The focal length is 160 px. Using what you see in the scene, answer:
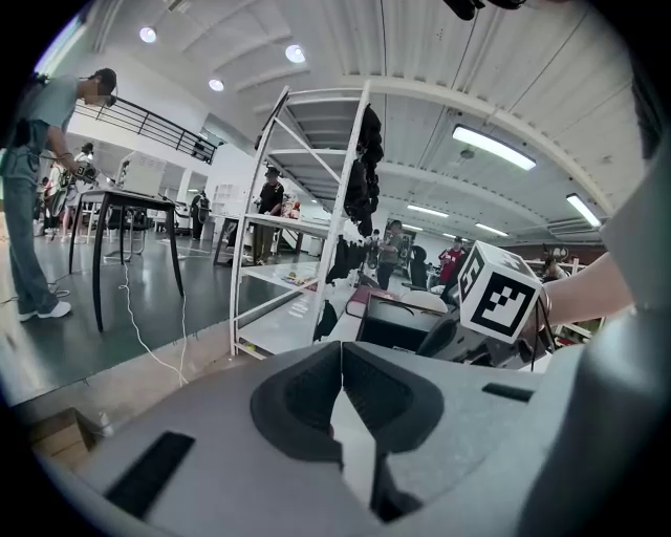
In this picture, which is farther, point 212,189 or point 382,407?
point 212,189

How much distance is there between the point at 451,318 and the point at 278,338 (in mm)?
1135

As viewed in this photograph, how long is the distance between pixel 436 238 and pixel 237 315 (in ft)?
16.59

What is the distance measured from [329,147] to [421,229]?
158.17 inches

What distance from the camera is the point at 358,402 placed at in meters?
0.08

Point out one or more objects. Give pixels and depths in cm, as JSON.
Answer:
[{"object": "shelf", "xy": [305, 227], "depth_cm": 79.5}]

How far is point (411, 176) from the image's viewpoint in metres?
2.84

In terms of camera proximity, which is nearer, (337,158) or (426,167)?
(337,158)

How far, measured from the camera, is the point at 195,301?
977 mm

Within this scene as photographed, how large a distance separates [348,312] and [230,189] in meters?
5.42

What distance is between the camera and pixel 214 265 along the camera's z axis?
1.90 m

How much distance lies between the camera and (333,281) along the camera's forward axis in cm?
83.5

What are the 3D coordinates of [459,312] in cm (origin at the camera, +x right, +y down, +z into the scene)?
(17.0, 6.5, 18.6)

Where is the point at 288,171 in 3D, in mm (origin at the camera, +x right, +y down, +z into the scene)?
(-387, -739, 1102)

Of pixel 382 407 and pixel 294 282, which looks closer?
pixel 382 407

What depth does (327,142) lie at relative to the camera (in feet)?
3.98

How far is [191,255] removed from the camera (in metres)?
2.07

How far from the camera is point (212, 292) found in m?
1.21
